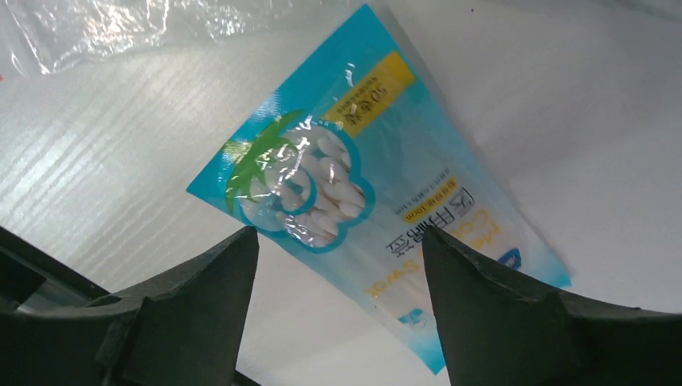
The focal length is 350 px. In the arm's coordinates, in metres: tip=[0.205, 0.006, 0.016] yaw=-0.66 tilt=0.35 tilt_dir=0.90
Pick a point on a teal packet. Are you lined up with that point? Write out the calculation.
Teal packet: pixel (347, 168)
Spot straight below the gripper: (339, 233)
Gap right in the picture ≈ 0.003 m
Gap up in the picture ≈ 0.032 m
Picture right, in the arm's axes = (cos(yaw), sin(yaw)) = (cos(-0.66), sin(-0.66)) = (0.790, -0.613)
Picture up, in the arm's axes = (-sin(yaw), cos(yaw)) = (0.613, 0.790)
Move = gap right × picture right + gap up × picture up = 0.003 × (0.790, -0.613) + 0.032 × (0.613, 0.790) = (0.022, 0.023) m
Goal = tip + move = (0.205, 0.006) + (0.022, 0.023) = (0.227, 0.029) m
Length of the move = √(0.022² + 0.023²) = 0.032 m
Lined up (within 0.02 m)? 0.032 ≥ 0.02, so no
